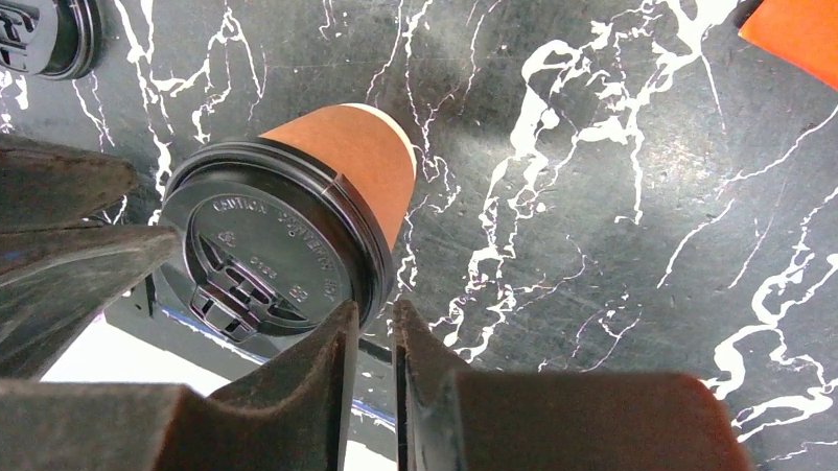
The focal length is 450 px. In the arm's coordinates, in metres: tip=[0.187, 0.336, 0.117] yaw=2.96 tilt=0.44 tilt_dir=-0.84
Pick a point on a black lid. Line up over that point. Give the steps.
Black lid: pixel (285, 255)
Where the gripper would land: (379, 295)
Gap right in the image ≈ -0.030 m
Gap up in the image ≈ 0.014 m
Image right, in the arm's axes = (cos(yaw), sin(yaw)) = (cos(2.96), sin(2.96)) = (-0.984, 0.181)
Image up, in the arm's axes = (-sin(yaw), cos(yaw)) = (-0.181, -0.984)
Move = gap right × image right + gap up × image up = -0.030 × (-0.984, 0.181) + 0.014 × (-0.181, -0.984) = (0.027, -0.019) m
Goal = tip + move = (0.187, 0.336) + (0.027, -0.019) = (0.214, 0.317) m
Distance to move = √(0.027² + (-0.019)²) = 0.033 m
Lined up before moving (within 0.02 m)? 0.033 ≥ 0.02, so no
